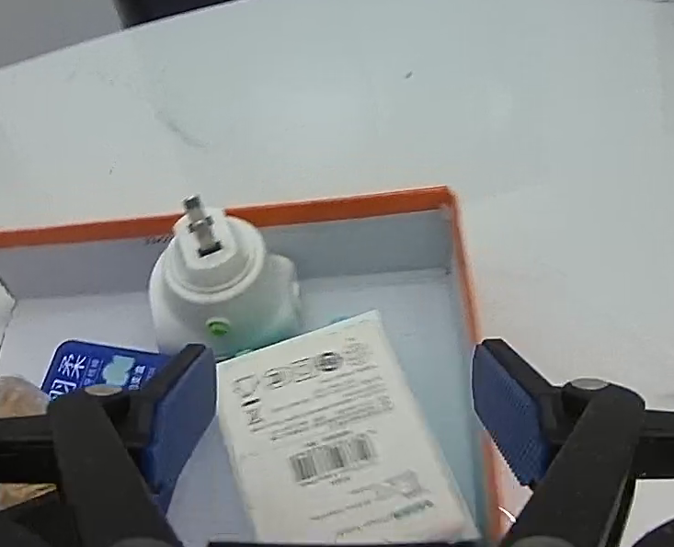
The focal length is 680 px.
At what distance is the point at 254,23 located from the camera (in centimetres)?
46.4

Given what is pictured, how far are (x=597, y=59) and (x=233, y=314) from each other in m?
0.276

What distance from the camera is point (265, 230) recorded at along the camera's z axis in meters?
0.288

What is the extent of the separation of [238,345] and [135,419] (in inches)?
6.37

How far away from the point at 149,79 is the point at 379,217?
241 mm

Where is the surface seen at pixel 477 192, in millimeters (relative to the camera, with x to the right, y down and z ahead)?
(69, -39, 334)

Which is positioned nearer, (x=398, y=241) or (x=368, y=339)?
(x=368, y=339)

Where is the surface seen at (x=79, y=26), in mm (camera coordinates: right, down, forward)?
(-501, -467, 1202)

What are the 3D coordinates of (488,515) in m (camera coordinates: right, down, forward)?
(0.046, 0.075, 0.199)

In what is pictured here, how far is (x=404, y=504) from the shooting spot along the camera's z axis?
0.187 meters

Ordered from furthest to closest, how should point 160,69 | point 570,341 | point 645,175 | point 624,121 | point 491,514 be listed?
point 160,69 > point 624,121 > point 645,175 > point 570,341 > point 491,514

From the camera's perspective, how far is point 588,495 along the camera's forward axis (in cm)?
6.9

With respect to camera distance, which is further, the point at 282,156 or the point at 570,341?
the point at 282,156

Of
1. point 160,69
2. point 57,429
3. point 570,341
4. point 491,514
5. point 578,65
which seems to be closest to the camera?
point 57,429

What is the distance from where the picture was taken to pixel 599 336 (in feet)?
0.899

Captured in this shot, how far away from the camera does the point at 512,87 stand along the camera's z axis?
37.9 centimetres

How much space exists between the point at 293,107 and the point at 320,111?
18 millimetres

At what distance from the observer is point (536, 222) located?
31.7 cm

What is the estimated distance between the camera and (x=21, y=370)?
305 mm

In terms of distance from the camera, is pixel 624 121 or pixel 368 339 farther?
pixel 624 121

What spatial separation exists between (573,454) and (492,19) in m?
0.400

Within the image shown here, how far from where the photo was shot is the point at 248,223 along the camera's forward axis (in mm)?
286

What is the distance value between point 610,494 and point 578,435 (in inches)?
0.57
